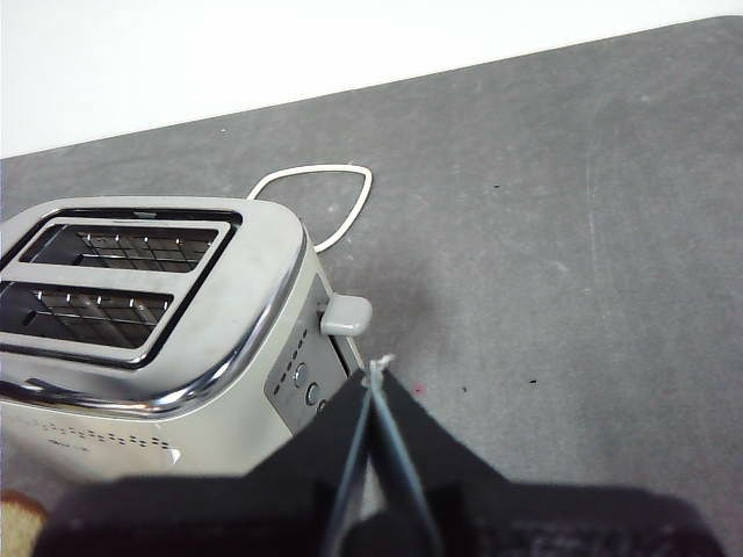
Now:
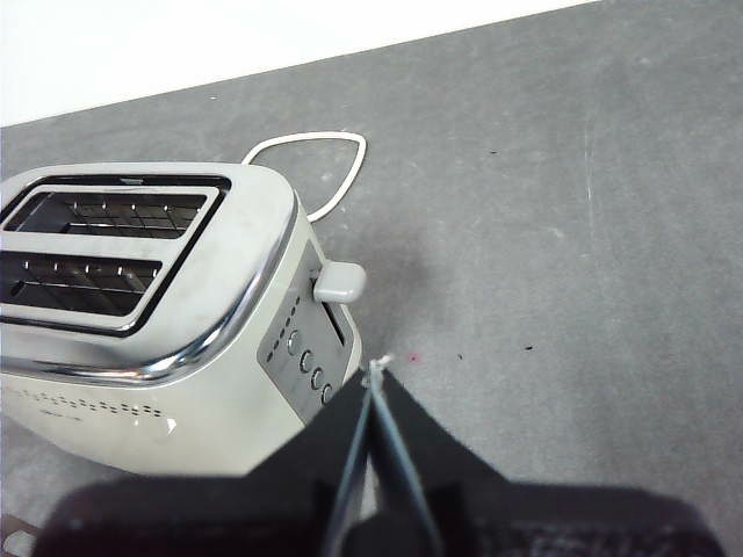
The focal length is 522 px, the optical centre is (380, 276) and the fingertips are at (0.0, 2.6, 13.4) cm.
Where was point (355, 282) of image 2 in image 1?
[362, 316]
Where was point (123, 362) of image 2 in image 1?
[133, 394]
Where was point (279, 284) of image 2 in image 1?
[287, 318]
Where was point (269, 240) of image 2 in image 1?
[279, 275]
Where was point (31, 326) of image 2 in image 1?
[42, 357]
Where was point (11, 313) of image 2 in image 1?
[21, 344]
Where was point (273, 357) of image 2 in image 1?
[280, 390]
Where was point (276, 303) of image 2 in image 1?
[284, 336]
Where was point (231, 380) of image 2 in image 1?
[239, 412]
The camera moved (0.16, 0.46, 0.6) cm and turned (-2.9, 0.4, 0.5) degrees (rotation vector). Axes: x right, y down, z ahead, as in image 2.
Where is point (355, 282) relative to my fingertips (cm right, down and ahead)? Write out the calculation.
Match in image 1: (362, 316)
Lens distortion: small
With the camera's turn undone = (362, 316) rotated by (2.9, -0.4, -0.5) degrees = (359, 290)
Parallax in y = 290 - 282 = 8 px, too small to triangulate
Depth ≈ 31.1 cm
Right of the camera = (x - centre x) · depth / focal length = (355 - 380) · 31.1 / 522 = -1.5 cm
Down from the camera = (y - centre y) · depth / focal length = (282 - 276) · 31.1 / 522 = 0.4 cm
Offset = (right, down, depth) - fingertips = (-1.5, 0.4, 31.1) - (0.0, 2.6, 13.4) = (-1.5, -2.2, 17.7) cm
Between the fingers? no
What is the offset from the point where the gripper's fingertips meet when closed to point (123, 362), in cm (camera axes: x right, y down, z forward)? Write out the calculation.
Match in image 1: (133, 394)
Lens distortion: small
With the camera's turn undone = (133, 394) rotated by (2.9, -0.4, -0.5) degrees = (132, 369)
Parallax in x = 132 - 123 = 9 px, too small to triangulate
Depth ≈ 24.3 cm
Right of the camera = (x - centre x) · depth / focal length = (123 - 380) · 24.3 / 522 = -12.0 cm
Down from the camera = (y - centre y) · depth / focal length = (362 - 276) · 24.3 / 522 = 4.0 cm
Offset = (right, down, depth) - fingertips = (-12.0, 4.0, 24.3) - (0.0, 2.6, 13.4) = (-12.0, 1.4, 10.9) cm
Between the fingers? no
